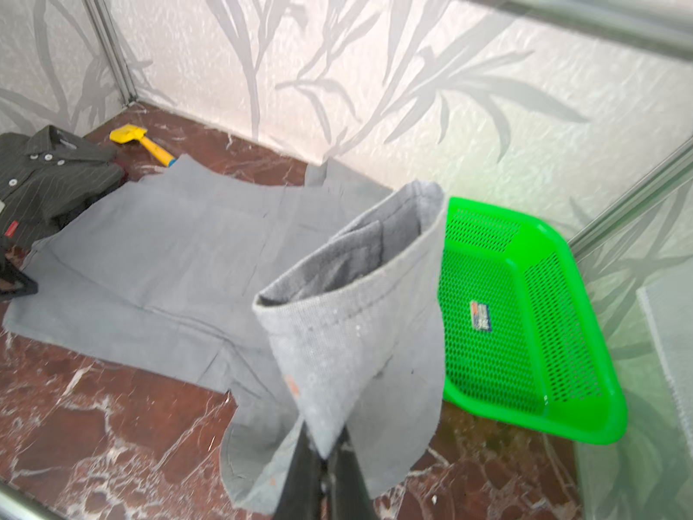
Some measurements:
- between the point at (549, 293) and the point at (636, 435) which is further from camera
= point at (549, 293)
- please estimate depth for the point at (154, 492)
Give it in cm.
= 33.4
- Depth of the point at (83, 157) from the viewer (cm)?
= 51.9
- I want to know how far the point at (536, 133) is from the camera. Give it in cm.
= 58.9
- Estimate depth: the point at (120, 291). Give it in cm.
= 45.6
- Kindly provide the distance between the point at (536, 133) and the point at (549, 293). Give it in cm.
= 28.2
